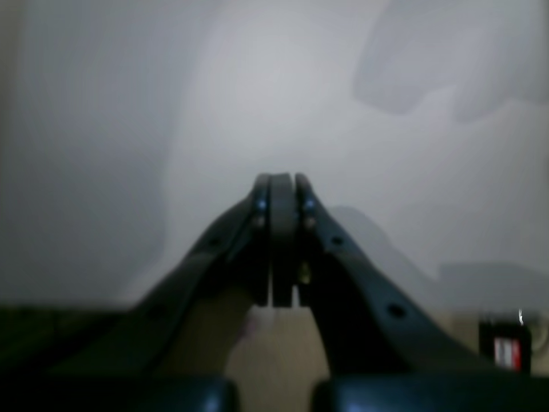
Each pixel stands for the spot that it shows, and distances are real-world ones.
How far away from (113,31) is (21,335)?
1.658ft

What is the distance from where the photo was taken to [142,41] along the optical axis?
0.17 metres

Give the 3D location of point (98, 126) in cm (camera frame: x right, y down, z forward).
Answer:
(-10.4, -4.7, 18.5)

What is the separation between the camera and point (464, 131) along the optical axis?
13.2cm

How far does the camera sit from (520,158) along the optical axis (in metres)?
0.13

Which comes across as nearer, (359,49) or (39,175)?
(359,49)

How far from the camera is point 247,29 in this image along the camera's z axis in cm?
15.2

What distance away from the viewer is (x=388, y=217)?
0.14m

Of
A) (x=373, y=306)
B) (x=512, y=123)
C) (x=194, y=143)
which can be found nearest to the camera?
(x=373, y=306)

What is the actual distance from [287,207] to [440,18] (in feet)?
0.35

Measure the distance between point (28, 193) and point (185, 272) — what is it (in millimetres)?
202

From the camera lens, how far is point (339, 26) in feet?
0.46

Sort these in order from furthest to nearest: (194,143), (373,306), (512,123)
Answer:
(194,143), (512,123), (373,306)

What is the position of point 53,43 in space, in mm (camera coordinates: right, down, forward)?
(-133, -98, 188)

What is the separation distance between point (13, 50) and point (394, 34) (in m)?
0.23

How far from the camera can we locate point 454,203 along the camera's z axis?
0.444ft

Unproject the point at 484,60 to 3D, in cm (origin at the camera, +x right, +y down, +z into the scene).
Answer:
(8.7, -6.0, 12.7)

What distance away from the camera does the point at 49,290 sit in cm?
21.5

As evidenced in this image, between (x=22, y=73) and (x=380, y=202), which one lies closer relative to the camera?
(x=380, y=202)

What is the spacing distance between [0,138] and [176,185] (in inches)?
5.57

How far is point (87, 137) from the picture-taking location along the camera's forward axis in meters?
0.19

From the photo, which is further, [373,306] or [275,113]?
[275,113]

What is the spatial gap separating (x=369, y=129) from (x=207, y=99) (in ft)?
0.27
